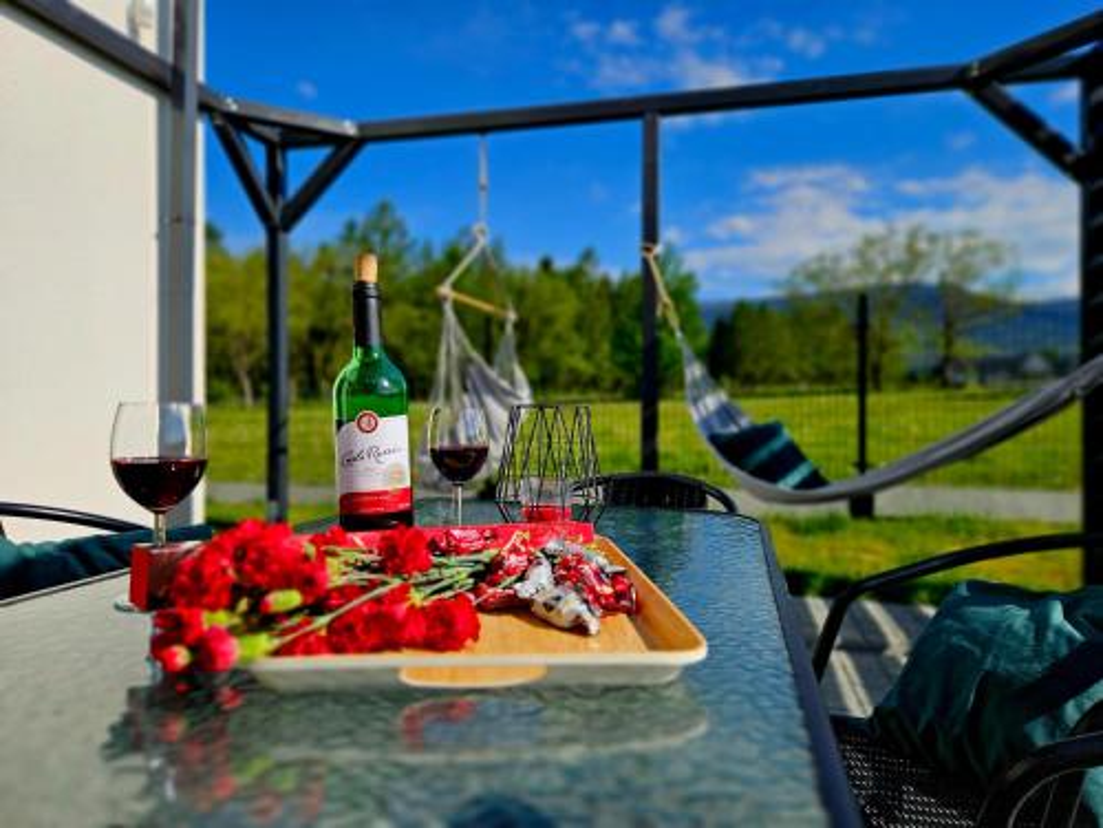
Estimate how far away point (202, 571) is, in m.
0.530
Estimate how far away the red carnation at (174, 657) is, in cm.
50.4
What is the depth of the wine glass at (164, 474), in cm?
87.3
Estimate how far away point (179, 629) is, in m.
0.515
